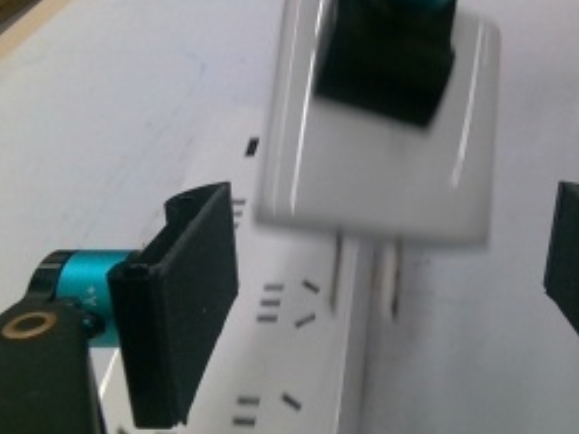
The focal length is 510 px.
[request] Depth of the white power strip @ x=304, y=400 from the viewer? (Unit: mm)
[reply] 162 mm
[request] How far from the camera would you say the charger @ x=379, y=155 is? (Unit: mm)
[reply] 127 mm
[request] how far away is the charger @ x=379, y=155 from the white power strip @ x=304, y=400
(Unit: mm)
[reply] 84 mm
